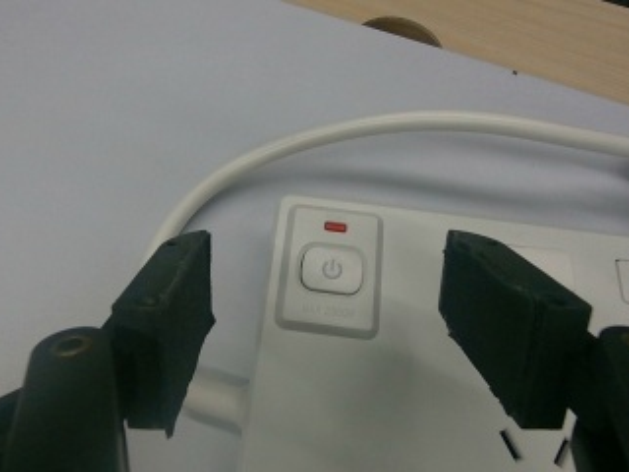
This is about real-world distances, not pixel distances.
how far is it the spot at pixel (x=69, y=215) to the spot at pixel (x=211, y=417)
Round it.

It's about 9 cm.

Point to a round power button. (Use None if it's out of view.)

(x=331, y=268)

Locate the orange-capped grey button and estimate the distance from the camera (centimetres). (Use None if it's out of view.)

None

Please report the distance between the lens and the white plastic power strip at (x=423, y=394). Round it. (Use None if it's out of view.)

It's about 12 cm away.

